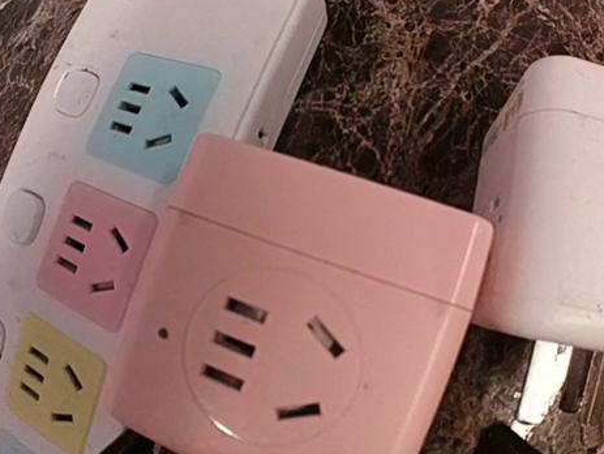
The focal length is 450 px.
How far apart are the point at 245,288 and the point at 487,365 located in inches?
3.32

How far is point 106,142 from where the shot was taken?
0.118m

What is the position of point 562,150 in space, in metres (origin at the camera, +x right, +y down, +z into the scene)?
(0.048, -0.014, 0.071)

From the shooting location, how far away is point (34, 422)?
11.0 centimetres

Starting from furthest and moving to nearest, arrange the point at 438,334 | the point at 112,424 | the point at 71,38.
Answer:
the point at 71,38 > the point at 112,424 > the point at 438,334

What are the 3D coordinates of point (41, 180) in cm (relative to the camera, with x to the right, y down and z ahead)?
(-8.0, -1.4, 12.1)

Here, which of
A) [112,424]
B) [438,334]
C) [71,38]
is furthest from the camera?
[71,38]

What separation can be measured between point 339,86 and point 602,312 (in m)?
0.105

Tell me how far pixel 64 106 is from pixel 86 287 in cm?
5.7

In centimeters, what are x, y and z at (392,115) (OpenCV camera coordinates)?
(2.8, -3.5, 13.7)

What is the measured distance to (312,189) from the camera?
0.249 feet

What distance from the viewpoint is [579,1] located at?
13.1 centimetres

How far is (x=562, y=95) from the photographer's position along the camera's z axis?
73 mm

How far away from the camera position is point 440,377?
68 millimetres

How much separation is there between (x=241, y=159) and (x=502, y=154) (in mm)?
55

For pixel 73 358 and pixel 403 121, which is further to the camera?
pixel 403 121

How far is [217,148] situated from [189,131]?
37 mm

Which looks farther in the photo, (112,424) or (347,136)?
(347,136)

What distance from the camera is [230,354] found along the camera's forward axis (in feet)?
0.241

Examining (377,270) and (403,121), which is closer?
(377,270)

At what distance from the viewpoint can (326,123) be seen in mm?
140

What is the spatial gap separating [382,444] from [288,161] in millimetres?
51

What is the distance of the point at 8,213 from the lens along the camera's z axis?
0.396ft
